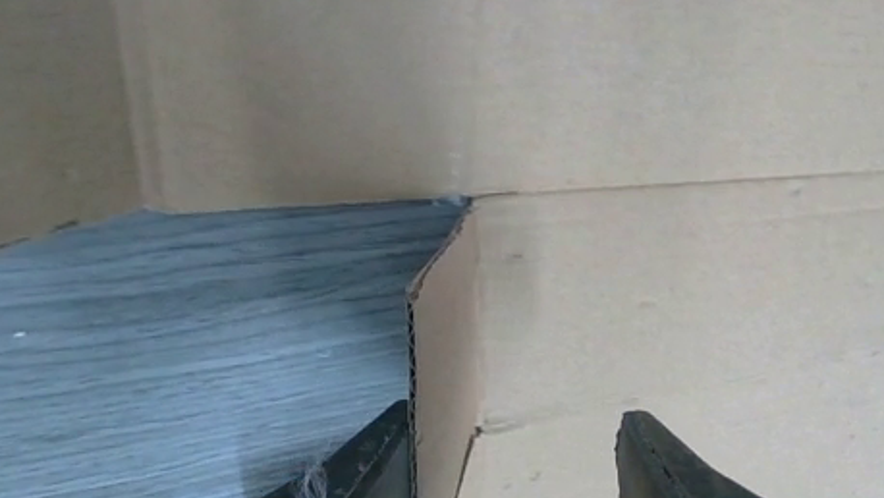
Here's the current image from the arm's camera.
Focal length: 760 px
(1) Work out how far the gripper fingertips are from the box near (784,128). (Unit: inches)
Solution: ~4.2 inches
